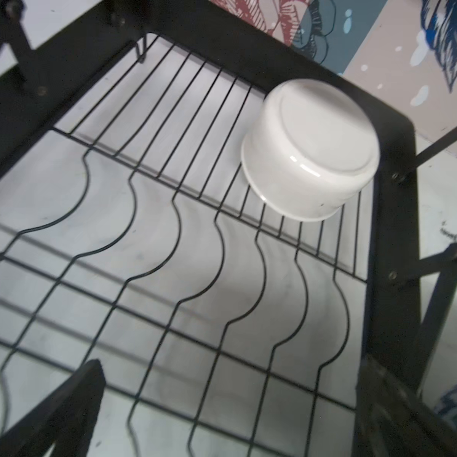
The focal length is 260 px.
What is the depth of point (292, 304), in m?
0.211
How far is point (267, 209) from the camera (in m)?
0.235
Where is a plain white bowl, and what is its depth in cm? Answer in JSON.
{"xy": [310, 153], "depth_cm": 18.1}
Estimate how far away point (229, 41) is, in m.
0.245
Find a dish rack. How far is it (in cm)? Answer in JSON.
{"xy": [84, 256], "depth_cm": 17.7}
